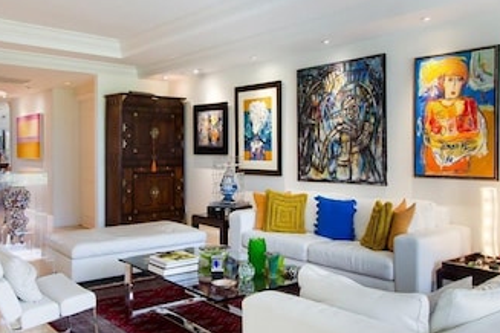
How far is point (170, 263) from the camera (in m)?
3.832
